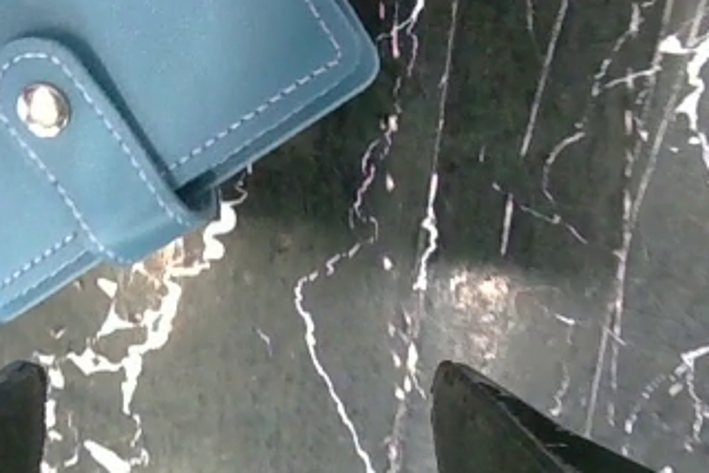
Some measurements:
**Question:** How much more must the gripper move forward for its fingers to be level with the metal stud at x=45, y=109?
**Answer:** 4.2 cm

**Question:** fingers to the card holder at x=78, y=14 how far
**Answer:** 7.1 cm

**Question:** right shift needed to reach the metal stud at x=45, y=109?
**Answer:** no

